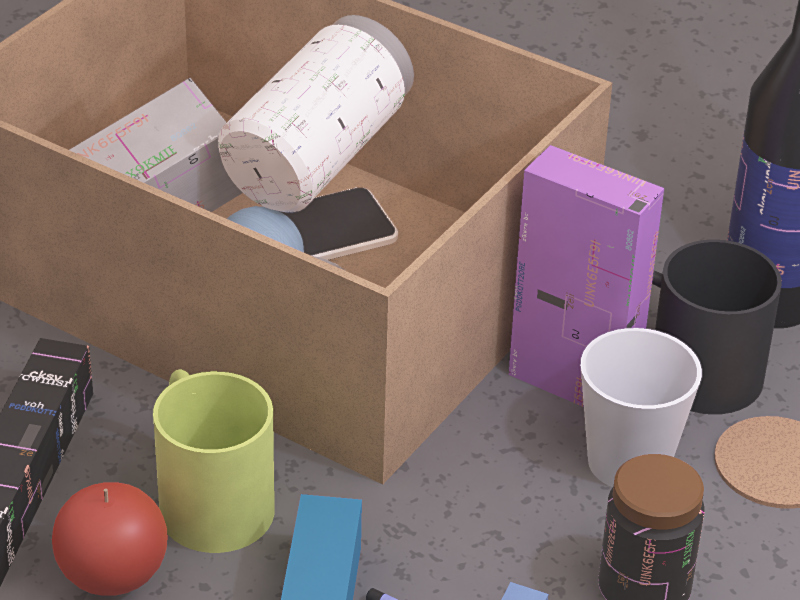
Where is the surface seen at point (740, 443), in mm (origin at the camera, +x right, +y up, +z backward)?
(242, -102, -1538)

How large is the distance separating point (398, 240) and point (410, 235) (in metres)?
0.012

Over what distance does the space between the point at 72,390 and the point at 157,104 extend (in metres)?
0.230

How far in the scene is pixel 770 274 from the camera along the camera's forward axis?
155.3 cm

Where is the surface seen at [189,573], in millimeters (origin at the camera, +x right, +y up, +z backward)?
(-140, -182, -1434)

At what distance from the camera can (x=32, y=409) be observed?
1.482 metres

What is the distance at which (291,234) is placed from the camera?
156.6 cm

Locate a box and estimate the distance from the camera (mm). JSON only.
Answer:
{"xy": [579, 265], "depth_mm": 1493}

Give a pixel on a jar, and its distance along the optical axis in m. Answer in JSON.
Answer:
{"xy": [316, 113], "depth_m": 1.537}

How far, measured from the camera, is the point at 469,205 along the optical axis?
5.682 feet

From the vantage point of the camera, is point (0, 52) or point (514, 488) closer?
point (514, 488)

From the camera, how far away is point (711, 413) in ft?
5.137

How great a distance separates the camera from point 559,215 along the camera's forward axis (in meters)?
1.478

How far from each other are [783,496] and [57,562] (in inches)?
19.64

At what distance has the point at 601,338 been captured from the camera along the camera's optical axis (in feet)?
4.891

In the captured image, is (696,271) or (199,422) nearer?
(199,422)

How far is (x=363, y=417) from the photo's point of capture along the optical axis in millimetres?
1475

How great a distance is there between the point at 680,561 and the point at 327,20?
1.845ft

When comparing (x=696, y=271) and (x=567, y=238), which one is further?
(x=696, y=271)
